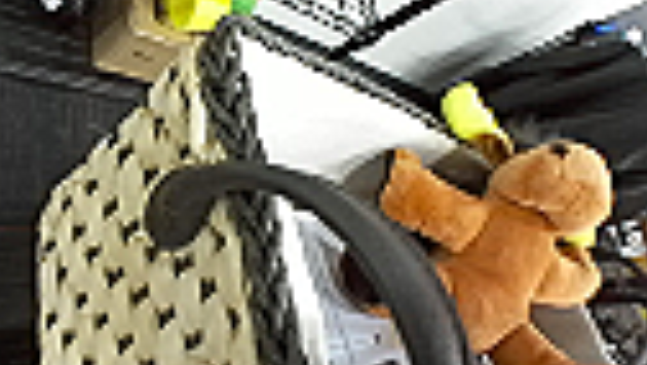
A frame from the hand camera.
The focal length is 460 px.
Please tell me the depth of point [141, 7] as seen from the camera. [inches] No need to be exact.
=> 41 in
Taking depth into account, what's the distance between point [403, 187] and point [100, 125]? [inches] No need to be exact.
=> 40 in
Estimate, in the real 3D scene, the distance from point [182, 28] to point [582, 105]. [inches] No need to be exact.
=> 44 in
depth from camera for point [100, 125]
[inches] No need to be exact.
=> 43 in
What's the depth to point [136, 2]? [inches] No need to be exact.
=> 41 in
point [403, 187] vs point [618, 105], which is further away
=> point [618, 105]
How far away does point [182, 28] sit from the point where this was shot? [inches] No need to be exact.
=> 41 in
